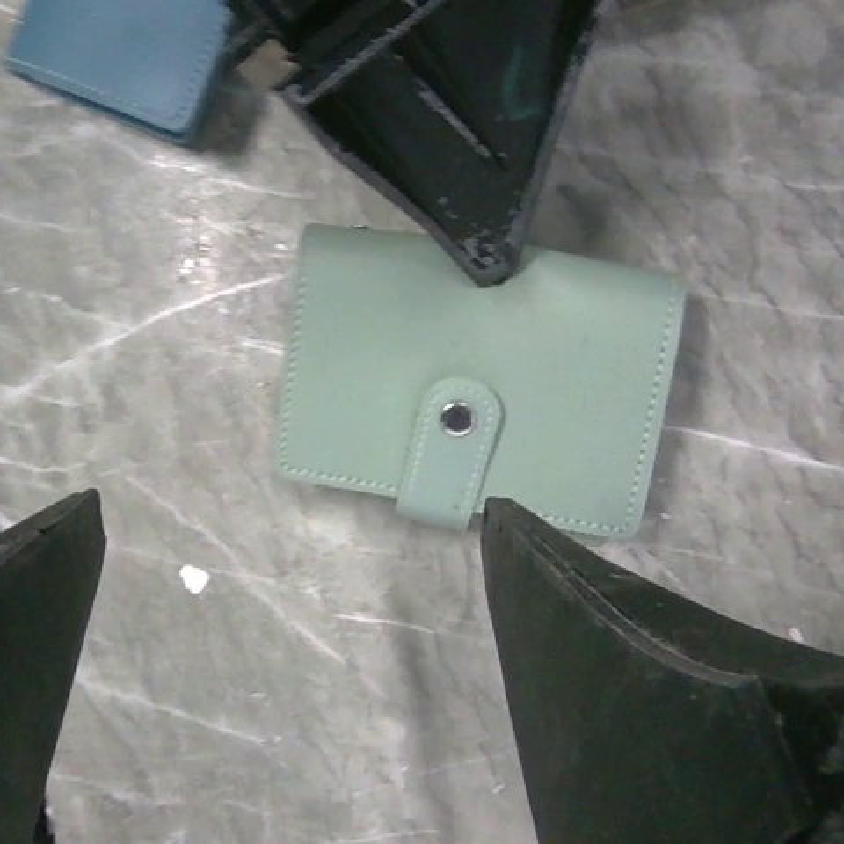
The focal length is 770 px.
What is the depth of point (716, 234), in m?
0.215
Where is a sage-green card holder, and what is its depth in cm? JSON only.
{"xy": [470, 394], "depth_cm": 21.0}
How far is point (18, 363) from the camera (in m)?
0.269
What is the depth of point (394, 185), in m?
0.179
